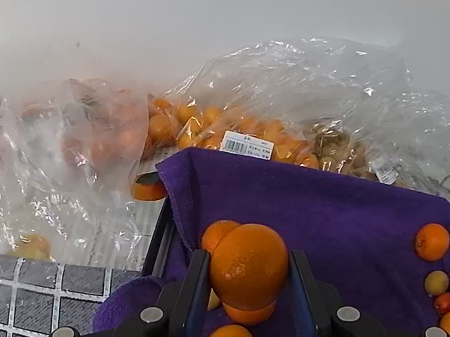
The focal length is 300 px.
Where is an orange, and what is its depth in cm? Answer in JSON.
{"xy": [249, 262], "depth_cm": 10.3}
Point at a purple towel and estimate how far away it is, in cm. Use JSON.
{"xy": [356, 230], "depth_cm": 30.0}
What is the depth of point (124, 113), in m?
0.294
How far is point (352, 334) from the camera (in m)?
0.068
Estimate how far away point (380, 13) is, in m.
0.322
